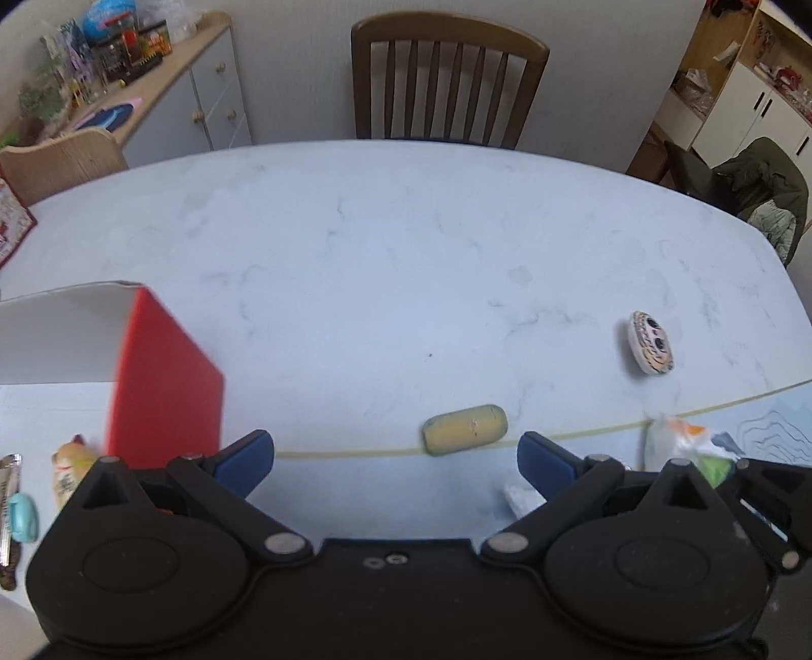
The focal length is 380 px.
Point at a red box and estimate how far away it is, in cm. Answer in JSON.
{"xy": [167, 376], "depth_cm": 15.8}
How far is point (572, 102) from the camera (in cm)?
87.9
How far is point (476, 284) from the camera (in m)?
0.29
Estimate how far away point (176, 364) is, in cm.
16.7
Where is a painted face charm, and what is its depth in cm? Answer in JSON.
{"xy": [652, 343], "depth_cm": 23.7}
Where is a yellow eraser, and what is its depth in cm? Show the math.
Location: (465, 429)
Endpoints: (460, 410), (469, 450)
Span in pixels = sqrt((469 - 460)^2 + (450 - 410)^2) = 41 px
Actual span ≈ 2.5 cm
Depth = focal length * actual span / span in pixels = 380 * 2.5 / 41 = 23.2 cm
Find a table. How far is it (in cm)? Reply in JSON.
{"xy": [406, 243], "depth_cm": 30.0}
